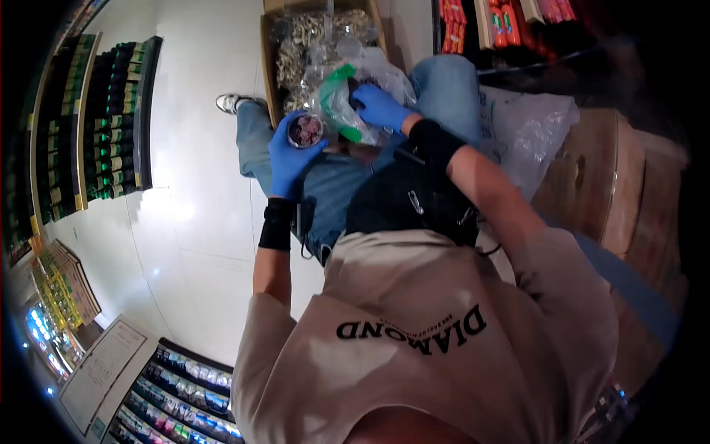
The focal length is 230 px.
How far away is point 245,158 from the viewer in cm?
56.2

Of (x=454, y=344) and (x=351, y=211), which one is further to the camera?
(x=351, y=211)

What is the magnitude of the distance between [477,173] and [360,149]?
706mm

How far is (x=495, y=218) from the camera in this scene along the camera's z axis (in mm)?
298

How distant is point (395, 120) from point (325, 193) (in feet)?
0.76

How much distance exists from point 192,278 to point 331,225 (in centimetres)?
146.6

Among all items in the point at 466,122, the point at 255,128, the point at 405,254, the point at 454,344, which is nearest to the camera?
the point at 454,344

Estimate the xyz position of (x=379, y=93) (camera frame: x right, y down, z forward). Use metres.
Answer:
(0.075, -0.302, 0.470)

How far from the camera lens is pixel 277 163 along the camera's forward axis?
0.44m

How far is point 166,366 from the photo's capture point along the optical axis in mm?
1370

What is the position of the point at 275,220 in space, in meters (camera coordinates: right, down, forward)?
(-0.146, -0.003, 0.446)

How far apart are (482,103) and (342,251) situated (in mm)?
504

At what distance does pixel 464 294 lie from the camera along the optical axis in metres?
0.22

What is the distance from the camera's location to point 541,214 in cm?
42.3

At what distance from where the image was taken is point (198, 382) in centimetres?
137.4

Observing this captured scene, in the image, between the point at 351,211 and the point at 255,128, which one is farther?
the point at 255,128

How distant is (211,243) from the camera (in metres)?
1.22

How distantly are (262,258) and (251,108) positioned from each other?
61.7cm

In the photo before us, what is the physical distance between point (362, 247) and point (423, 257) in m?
0.10

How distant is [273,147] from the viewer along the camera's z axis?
43.1cm

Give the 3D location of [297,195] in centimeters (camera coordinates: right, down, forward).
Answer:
(-10.8, -5.7, 47.8)

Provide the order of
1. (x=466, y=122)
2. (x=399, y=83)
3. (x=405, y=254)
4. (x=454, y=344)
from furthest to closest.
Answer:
1. (x=399, y=83)
2. (x=466, y=122)
3. (x=405, y=254)
4. (x=454, y=344)
